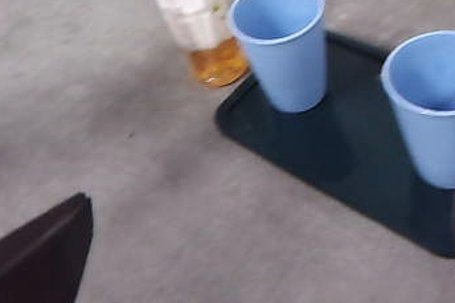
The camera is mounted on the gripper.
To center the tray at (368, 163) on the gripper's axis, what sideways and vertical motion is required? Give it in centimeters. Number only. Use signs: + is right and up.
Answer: [8.1, -18.7]
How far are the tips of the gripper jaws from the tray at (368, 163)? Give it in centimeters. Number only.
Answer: 39.4
